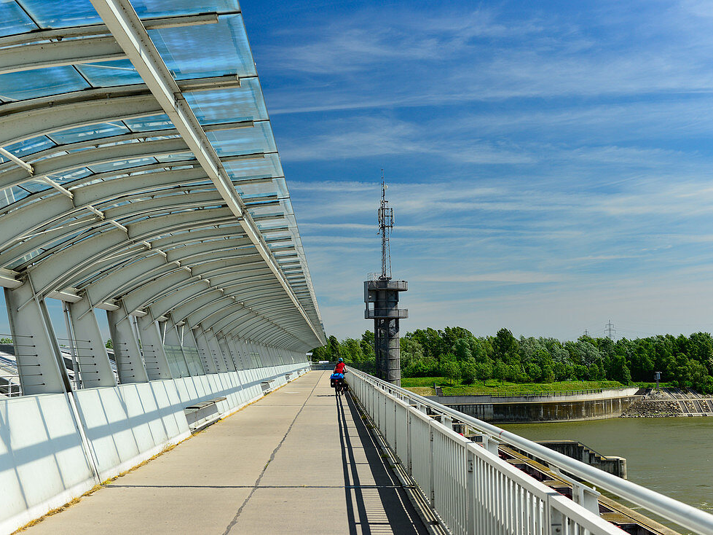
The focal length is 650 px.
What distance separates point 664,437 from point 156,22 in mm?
65171

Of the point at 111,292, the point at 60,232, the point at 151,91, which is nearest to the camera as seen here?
the point at 151,91

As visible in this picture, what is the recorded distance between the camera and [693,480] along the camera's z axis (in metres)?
39.5

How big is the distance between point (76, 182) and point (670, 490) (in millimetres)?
38012

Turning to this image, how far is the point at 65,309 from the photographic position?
12.8 meters

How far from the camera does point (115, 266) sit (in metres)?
12.5

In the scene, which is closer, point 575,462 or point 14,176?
point 575,462

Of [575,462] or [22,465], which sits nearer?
[575,462]

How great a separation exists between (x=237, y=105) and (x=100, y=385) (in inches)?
326

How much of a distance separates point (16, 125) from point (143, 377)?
9.12m

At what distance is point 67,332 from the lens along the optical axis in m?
12.8

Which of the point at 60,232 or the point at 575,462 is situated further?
the point at 60,232

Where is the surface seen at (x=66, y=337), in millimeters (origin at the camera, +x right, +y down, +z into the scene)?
(-5599, 1358, 12710)

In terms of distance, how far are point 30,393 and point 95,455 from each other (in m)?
1.73

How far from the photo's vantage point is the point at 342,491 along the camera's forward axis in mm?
8582

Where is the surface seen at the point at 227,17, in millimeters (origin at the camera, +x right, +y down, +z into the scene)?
(-1063, -2063, 5405)

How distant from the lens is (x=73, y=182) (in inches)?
318

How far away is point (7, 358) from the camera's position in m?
14.1

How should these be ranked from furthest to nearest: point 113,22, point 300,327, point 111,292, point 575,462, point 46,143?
point 300,327 → point 111,292 → point 46,143 → point 113,22 → point 575,462

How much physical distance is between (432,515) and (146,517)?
3122 mm

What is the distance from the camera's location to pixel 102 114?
6.42 meters

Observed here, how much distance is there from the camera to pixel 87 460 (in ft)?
29.1

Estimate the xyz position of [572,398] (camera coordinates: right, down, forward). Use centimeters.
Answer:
(2553, 1543, 7666)
